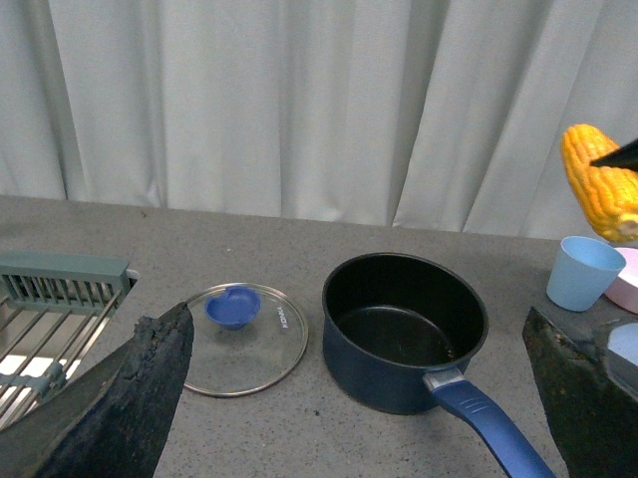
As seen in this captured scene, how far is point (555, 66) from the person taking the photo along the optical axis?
545mm

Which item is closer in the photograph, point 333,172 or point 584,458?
point 584,458

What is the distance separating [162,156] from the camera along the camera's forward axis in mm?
680

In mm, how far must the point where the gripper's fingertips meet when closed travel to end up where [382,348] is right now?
387

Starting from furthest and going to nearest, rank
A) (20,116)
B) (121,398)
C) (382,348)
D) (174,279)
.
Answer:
1. (20,116)
2. (174,279)
3. (382,348)
4. (121,398)

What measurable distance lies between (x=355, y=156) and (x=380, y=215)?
12.2 cm

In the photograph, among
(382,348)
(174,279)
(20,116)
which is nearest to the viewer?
(382,348)

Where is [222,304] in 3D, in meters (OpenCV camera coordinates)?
(-0.108, 0.067, 0.450)

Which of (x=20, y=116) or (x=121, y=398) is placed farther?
(x=20, y=116)

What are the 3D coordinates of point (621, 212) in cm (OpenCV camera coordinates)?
(23.4, -2.5, 30.4)

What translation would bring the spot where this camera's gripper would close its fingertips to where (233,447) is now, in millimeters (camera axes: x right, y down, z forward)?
(-88, 167, 260)

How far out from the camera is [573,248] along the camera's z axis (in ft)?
1.83

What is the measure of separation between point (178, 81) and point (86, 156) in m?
0.22

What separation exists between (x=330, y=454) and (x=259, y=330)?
173 millimetres

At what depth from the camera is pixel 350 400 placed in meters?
0.41

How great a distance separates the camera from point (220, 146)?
2.142 feet

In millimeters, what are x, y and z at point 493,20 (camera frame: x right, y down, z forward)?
(238, -306, 535)

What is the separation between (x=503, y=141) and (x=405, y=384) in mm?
427

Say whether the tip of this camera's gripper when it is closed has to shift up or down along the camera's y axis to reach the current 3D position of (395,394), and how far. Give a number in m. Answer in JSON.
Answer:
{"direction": "down", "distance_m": 0.123}

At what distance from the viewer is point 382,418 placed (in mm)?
396

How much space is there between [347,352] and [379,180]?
1.187ft

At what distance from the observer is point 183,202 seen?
28.36 inches

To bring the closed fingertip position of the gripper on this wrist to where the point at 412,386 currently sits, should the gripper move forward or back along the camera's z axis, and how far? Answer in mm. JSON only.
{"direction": "forward", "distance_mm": 260}

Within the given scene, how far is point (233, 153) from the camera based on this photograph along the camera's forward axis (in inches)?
25.78

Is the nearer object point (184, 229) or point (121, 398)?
point (121, 398)

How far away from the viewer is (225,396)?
1.324 feet

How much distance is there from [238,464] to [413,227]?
1.628 ft
